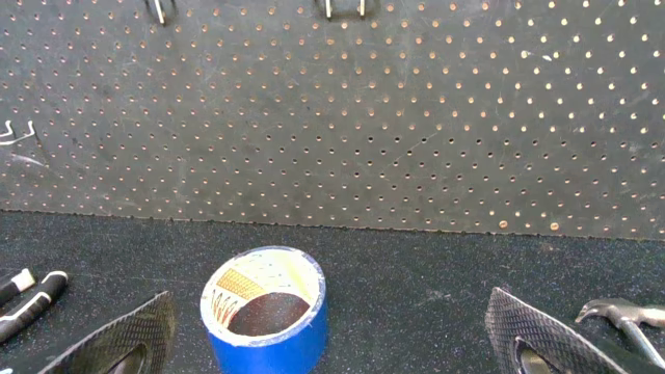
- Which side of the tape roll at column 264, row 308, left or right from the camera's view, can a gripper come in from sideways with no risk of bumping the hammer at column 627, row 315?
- left
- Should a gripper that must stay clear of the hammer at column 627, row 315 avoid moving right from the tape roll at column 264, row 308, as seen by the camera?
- yes
